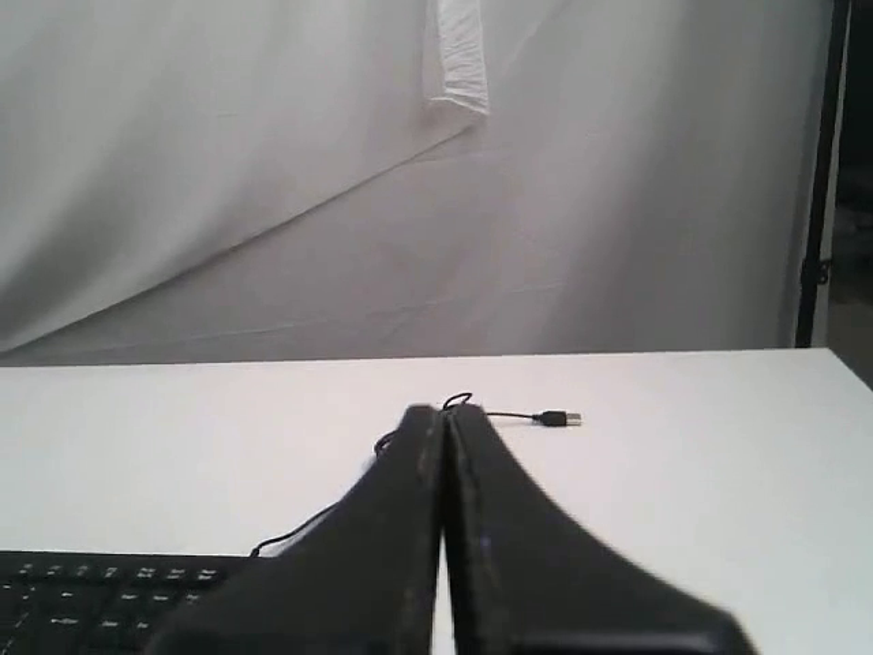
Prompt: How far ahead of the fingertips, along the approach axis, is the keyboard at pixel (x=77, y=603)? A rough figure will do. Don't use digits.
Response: twenty centimetres

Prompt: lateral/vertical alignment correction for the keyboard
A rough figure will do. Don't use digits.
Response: twenty centimetres left / twenty-two centimetres down

